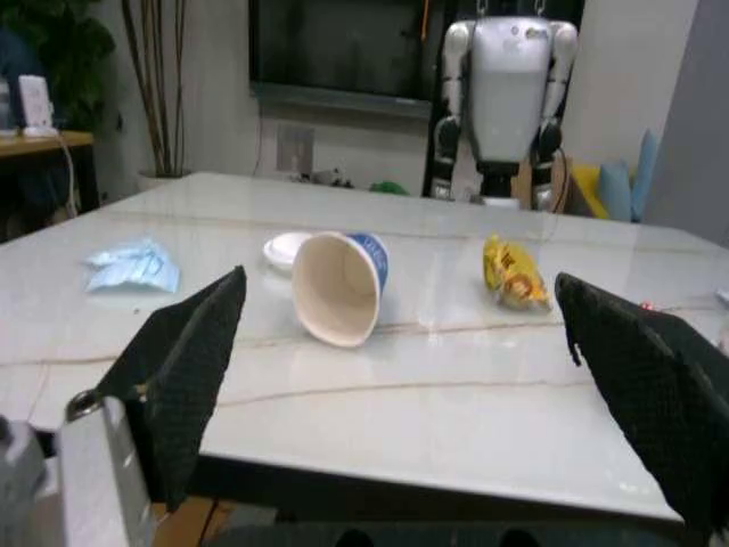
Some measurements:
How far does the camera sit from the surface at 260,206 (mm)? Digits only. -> 753
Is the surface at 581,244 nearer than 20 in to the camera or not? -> no
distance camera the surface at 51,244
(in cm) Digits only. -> 49.9
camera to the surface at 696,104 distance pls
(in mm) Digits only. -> 1460
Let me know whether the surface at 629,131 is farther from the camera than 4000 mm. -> no
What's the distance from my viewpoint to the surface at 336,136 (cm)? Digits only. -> 250.4
